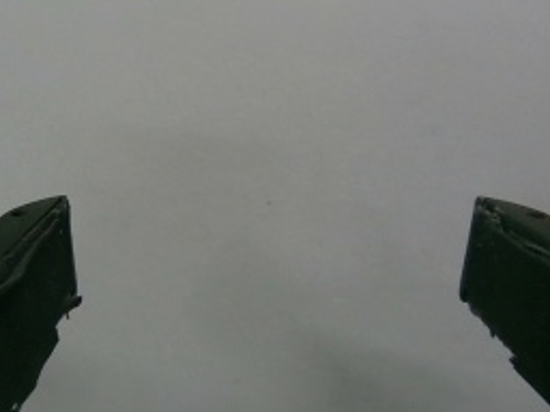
1. Compute the depth of point (x=271, y=59) in camera coordinates. Answer in a sentence.
Relative to the camera, point (x=271, y=59) sits at a depth of 20.9 centimeters.
2. camera distance: point (x=65, y=3) less than point (x=56, y=89)? Return a boolean.
false
3. What's the z-distance of point (x=233, y=35) from the camera? Answer in a sentence.
The distance between the lens and point (x=233, y=35) is 21.5 centimeters.
4. I want to know how far point (x=368, y=69) is from the camera. Answer in a sentence.
Measured from the camera, point (x=368, y=69) is 21.1 centimeters away.
